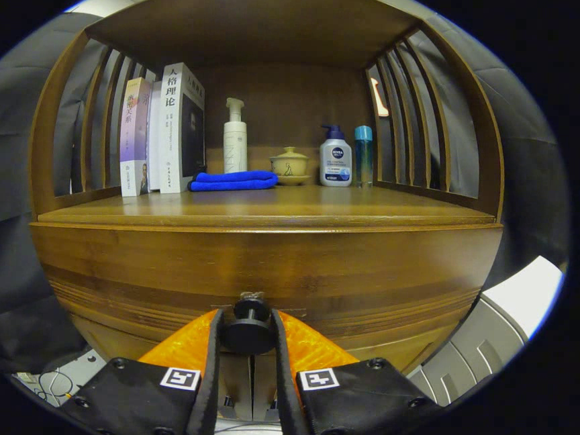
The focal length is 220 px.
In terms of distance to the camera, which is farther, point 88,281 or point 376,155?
point 376,155

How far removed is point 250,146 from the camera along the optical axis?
0.47 meters

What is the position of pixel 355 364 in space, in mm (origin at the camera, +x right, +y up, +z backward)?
(30, -67, -67)

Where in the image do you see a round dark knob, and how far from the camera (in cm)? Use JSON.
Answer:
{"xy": [249, 329], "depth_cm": 11.0}

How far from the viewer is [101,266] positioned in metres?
0.14

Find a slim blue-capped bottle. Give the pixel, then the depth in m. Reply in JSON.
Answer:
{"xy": [363, 155], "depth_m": 0.414}

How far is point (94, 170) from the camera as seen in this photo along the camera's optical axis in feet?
0.78

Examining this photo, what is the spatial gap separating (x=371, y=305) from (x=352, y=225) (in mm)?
79

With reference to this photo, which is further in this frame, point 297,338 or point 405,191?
point 405,191

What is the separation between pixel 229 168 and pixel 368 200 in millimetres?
252

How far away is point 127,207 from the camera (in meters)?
0.17

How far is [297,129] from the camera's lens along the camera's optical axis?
0.47 meters

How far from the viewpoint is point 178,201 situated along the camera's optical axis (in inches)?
8.24

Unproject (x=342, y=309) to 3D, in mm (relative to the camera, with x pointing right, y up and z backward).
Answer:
(45, -82, -157)

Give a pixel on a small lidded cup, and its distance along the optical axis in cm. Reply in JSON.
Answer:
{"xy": [291, 166], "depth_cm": 39.9}

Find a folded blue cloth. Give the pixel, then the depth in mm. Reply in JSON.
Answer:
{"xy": [233, 180], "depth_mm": 327}

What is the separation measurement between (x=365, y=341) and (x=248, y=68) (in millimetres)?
636

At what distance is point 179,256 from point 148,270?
0.03 metres

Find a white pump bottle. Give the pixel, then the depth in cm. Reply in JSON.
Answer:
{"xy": [235, 140], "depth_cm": 36.7}

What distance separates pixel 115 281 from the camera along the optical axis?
0.456ft

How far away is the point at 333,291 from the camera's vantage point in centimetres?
15.3

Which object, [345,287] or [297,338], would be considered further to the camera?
[345,287]

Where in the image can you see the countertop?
(261,210)
